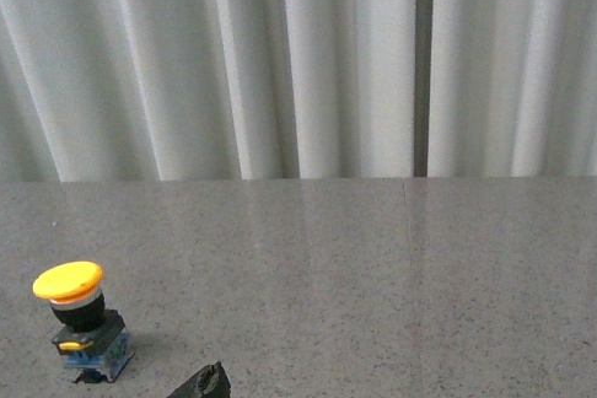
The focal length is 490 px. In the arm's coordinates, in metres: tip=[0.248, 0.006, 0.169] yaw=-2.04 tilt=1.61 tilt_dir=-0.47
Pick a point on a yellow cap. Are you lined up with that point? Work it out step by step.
Yellow cap: pixel (69, 281)
Where the gripper would land if lowered straight down: below the image
Gap right in the image ≈ -0.194 m
Gap up in the image ≈ 0.176 m
Image right, in the arm's axes = (cos(yaw), sin(yaw)) = (cos(-2.04), sin(-2.04)) = (-0.452, -0.892)
Image up, in the arm's axes = (-sin(yaw), cos(yaw)) = (0.892, -0.452)
Move = gap right × image right + gap up × image up = -0.194 × (-0.452, -0.892) + 0.176 × (0.892, -0.452) = (0.245, 0.093) m
Target = tip + move = (0.248, 0.006) + (0.245, 0.093) = (0.493, 0.099) m
Distance to move = √(0.245² + 0.093²) = 0.262 m
Lined up (within 0.02 m)? 0.262 ≥ 0.02, so no
